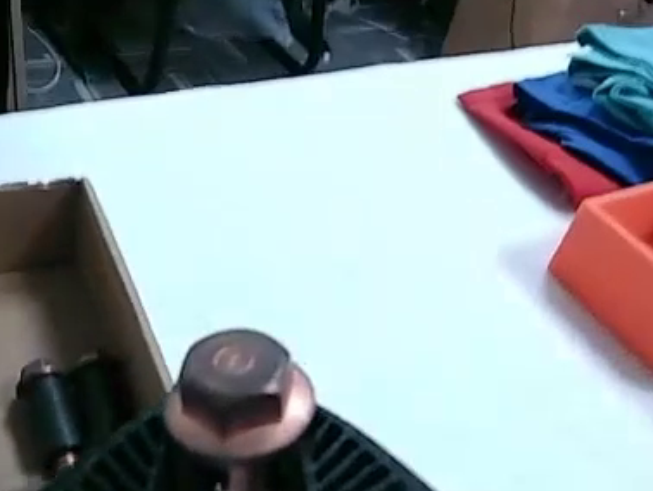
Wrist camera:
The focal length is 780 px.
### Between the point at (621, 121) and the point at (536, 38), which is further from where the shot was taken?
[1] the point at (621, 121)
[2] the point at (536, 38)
[2] the point at (536, 38)

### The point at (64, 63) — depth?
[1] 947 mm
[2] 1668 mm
[2] 1668 mm

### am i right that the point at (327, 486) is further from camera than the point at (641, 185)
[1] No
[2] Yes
[1] No

